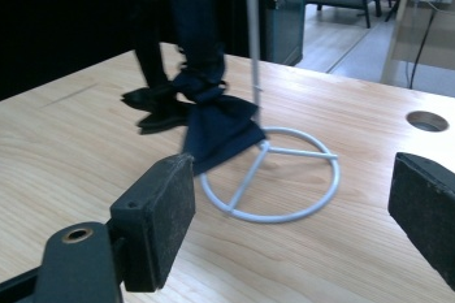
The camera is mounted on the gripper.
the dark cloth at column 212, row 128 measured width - 5.8 cm
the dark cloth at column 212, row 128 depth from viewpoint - 20.6 cm
